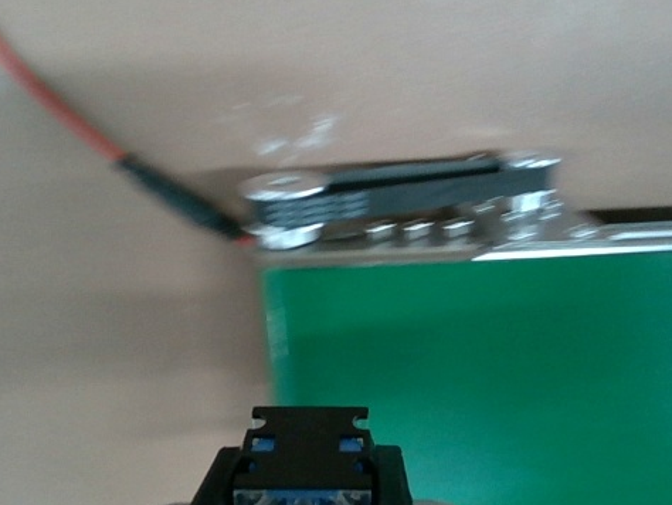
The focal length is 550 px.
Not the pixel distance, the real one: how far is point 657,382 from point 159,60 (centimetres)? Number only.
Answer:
24.8
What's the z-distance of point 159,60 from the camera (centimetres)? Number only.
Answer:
22.8
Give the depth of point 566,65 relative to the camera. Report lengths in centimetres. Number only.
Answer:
24.3
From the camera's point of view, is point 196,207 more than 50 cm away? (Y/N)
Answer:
N
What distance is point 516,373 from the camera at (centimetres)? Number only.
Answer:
22.1
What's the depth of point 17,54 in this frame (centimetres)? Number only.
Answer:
22.3
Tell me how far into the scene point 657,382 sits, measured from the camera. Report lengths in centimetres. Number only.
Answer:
22.8
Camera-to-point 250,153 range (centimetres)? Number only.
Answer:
24.6
